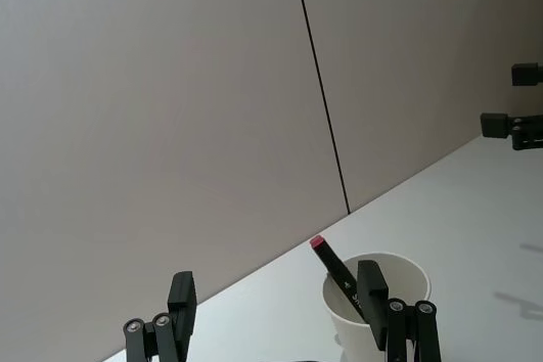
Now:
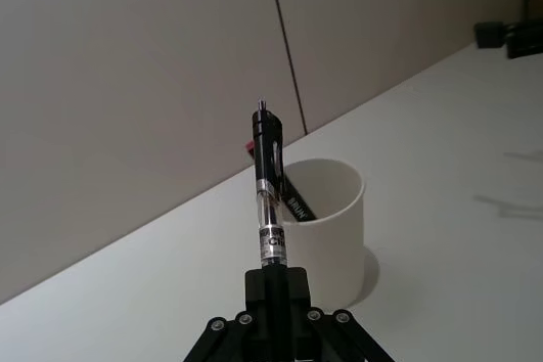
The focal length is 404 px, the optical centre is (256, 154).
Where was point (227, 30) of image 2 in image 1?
[274, 118]
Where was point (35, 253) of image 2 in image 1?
[87, 333]
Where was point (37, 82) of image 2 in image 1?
[104, 171]
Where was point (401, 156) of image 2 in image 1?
[445, 241]
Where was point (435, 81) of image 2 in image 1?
[470, 160]
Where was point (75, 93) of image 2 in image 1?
[136, 180]
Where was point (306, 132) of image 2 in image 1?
[348, 211]
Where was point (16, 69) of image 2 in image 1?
[88, 160]
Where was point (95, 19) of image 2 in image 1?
[159, 114]
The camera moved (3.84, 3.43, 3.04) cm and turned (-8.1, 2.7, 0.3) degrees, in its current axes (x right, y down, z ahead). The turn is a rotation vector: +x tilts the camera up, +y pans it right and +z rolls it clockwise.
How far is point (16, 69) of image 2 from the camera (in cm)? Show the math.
Match in image 1: (88, 160)
Lens distortion: small
Corrected for the turn = (88, 160) rotated by (8.1, -2.7, -0.3) degrees = (64, 103)
Shift in x = 64 − 16 = 48 px
Pixels from centre = 64 − 256 = -192 px
Depth = (focal length × move right − pixels from centre × move ahead) ÷ shift = (404 × 3.84 − (-192) × 3.04) ÷ 48 = (1551.36 − (-583.68)) ÷ 48 = 2135.04 ÷ 48 = 44.5 cm
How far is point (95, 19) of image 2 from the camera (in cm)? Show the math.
Match in image 1: (159, 114)
Lens distortion: small
Corrected for the turn = (159, 114) rotated by (8.1, -2.7, -0.3) degrees = (136, 55)
Shift in x = 136 − 95 = 41 px
Pixels from centre = 136 − 256 = -120 px
Depth = (focal length × move right − pixels from centre × move ahead) ÷ shift = (404 × 3.84 − (-120) × 3.04) ÷ 41 = (1551.36 − (-364.8)) ÷ 41 = 1916.16 ÷ 41 = 46.7 cm
